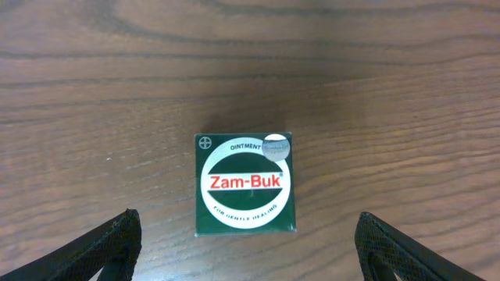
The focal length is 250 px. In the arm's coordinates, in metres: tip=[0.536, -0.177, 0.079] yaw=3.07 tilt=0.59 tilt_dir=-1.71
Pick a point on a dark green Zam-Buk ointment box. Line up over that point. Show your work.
Dark green Zam-Buk ointment box: at (245, 203)
Spot straight below the gripper: (243, 213)
Error right in the image ≈ 0.001 m
Error up in the image ≈ 0.006 m
Image right, in the arm's axes = (cos(yaw), sin(yaw)) = (cos(3.07), sin(3.07)) = (-0.997, 0.072)
Image up, in the arm's axes = (-sin(yaw), cos(yaw)) = (-0.072, -0.997)
Move = error right · image right + error up · image up = 0.001 · (-0.997, 0.072) + 0.006 · (-0.072, -0.997) = (-0.001, -0.006) m
Target = tip + move = (0.536, -0.177) + (-0.001, -0.006) = (0.535, -0.183) m
Distance to move = √((-0.001)² + (-0.006)²) = 0.006 m
Lined up to begin with (within 0.02 m)? 0.006 < 0.02, so yes
